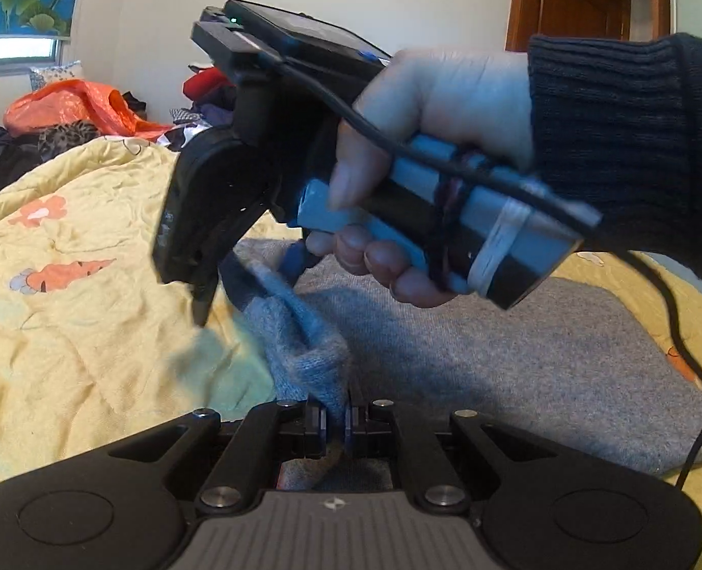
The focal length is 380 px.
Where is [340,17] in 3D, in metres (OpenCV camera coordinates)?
(-0.048, -1.631, 1.918)

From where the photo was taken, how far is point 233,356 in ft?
0.71

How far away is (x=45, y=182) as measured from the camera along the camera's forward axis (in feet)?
1.39

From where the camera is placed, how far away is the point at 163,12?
6.297 ft

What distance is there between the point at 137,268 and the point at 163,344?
11.1 centimetres

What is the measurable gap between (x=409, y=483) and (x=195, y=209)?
5.27 inches

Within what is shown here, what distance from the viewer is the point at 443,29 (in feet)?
6.20

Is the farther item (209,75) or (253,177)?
(209,75)

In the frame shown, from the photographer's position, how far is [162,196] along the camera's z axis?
0.45 metres

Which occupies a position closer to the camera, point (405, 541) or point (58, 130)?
point (405, 541)

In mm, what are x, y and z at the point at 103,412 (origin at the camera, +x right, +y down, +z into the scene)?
(-130, 67, 163)

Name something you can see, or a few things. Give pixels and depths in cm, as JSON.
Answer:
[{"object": "yellow quilt", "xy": [59, 321], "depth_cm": 21.2}]

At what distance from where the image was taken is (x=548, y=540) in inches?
1.71

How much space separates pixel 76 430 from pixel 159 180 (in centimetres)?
44.7

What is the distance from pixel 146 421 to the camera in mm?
168

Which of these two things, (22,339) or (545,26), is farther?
(545,26)

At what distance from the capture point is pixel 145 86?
7.106ft

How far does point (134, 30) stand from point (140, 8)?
7.19 inches
